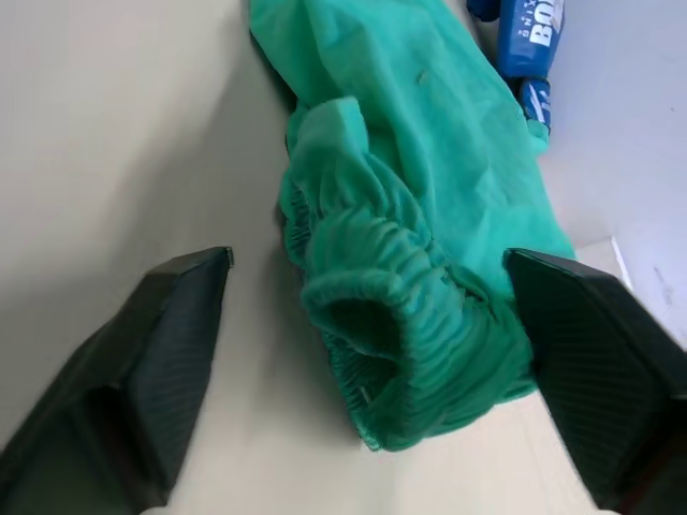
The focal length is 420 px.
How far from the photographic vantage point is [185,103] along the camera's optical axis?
132 millimetres

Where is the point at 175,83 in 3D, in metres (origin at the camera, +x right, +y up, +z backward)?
(-0.053, 0.053, -0.131)

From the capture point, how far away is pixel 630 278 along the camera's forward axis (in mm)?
528

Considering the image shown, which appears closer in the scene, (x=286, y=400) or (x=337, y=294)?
(x=337, y=294)

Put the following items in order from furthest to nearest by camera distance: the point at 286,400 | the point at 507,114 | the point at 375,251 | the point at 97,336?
1. the point at 507,114
2. the point at 286,400
3. the point at 375,251
4. the point at 97,336

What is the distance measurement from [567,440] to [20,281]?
109 millimetres

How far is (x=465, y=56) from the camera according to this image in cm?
22.9

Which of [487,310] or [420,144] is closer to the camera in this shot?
[487,310]

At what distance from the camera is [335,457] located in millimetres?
127

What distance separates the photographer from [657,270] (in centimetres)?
57.2

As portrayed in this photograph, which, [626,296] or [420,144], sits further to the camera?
[420,144]

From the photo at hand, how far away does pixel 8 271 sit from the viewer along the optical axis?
81 mm

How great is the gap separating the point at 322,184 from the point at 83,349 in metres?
0.065

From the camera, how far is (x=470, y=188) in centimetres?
14.1

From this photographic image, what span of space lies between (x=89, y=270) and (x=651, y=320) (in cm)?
10.7

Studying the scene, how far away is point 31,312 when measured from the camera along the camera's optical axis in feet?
0.268

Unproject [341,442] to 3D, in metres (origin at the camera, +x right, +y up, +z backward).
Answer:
(-0.001, -0.059, -0.131)

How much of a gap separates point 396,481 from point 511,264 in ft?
0.313

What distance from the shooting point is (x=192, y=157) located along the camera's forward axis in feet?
0.413

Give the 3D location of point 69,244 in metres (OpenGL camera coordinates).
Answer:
(-0.060, 0.002, -0.091)

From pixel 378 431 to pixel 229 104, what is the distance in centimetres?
11.7

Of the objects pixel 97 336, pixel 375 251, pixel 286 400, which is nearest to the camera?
pixel 97 336

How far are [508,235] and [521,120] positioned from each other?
0.116 m
